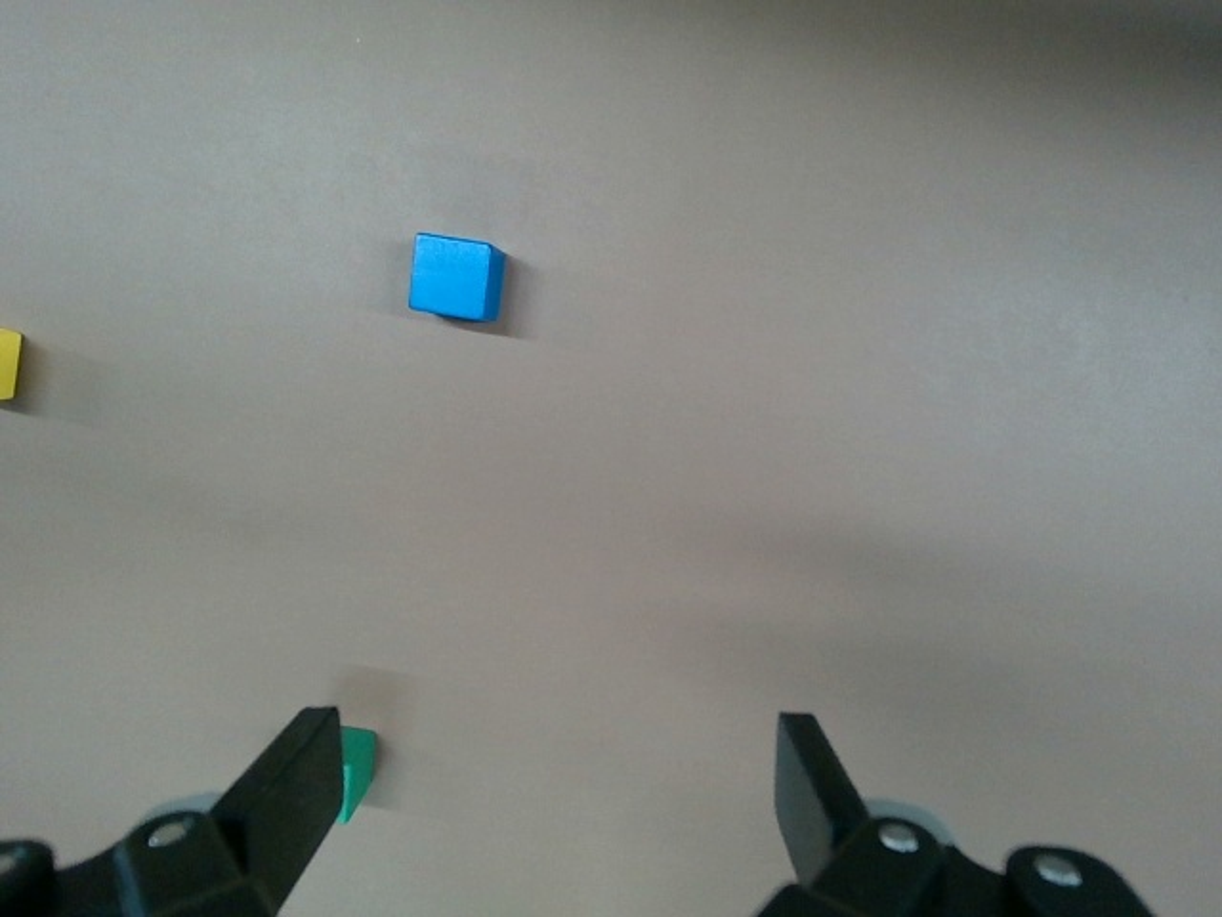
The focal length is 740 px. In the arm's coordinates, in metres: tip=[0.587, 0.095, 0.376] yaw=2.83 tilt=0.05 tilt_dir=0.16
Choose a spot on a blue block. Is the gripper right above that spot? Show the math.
Blue block: pixel (455, 272)
Going straight down, the gripper lands at: (617, 472)
Gap right in the image ~ -0.101 m
Gap up in the image ~ 0.138 m
Image right, in the arm's axes = (cos(yaw), sin(yaw)) = (cos(2.83), sin(2.83)) = (-0.952, 0.307)
Image up, in the arm's axes = (-sin(yaw), cos(yaw)) = (-0.307, -0.952)
Move = gap right * image right + gap up * image up = -0.101 * (-0.952, 0.307) + 0.138 * (-0.307, -0.952) = (0.054, -0.162) m
Target = tip + move = (0.587, 0.095) + (0.054, -0.162) = (0.641, -0.067) m
Length of the move = sqrt(0.054**2 + (-0.162)**2) = 0.171 m
Lined up (within 0.02 m)? 0.171 >= 0.02, so no
